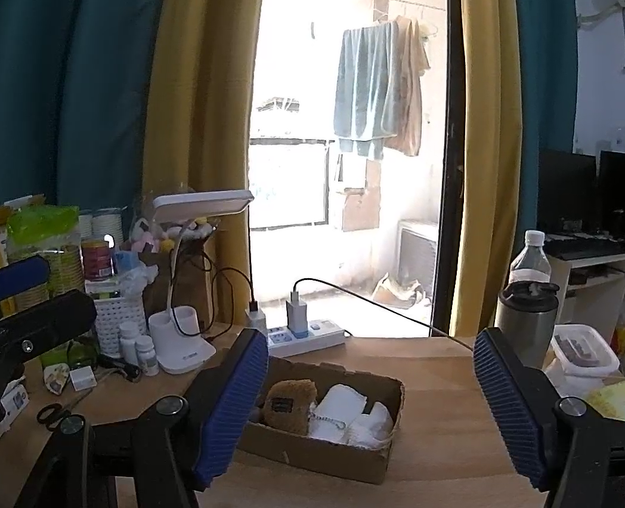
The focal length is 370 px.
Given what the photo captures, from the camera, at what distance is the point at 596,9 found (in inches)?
52.15

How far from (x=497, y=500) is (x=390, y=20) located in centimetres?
200.3

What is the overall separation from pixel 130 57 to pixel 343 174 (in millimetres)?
1507

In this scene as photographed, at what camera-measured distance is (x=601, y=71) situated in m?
1.451

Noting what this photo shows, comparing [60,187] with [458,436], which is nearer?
[458,436]

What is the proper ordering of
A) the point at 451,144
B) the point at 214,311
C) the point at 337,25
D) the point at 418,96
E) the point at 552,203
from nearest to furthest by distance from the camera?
1. the point at 214,311
2. the point at 451,144
3. the point at 552,203
4. the point at 418,96
5. the point at 337,25

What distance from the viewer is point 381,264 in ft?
7.420

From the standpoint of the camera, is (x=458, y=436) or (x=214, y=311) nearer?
(x=458, y=436)

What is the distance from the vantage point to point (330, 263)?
234.7cm

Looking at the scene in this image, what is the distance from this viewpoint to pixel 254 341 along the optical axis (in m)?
0.117

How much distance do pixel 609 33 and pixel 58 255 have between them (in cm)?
262.5

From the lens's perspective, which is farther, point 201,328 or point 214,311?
point 214,311

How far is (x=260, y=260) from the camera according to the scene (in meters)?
2.254

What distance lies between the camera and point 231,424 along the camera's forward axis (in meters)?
0.092

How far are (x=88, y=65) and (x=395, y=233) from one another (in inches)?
72.37

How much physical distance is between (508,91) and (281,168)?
4.748ft

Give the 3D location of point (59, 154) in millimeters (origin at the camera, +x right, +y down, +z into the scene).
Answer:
(-554, -198, 632)

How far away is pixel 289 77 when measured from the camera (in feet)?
6.229

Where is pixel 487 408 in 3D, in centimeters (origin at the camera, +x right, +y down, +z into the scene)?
(23.8, 22.4, 44.5)

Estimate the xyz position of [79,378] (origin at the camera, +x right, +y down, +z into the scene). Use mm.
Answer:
(-377, 198, 476)

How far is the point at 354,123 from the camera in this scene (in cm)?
186.7

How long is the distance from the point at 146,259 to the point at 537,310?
2.071 ft

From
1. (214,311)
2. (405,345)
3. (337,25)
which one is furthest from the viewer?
(337,25)
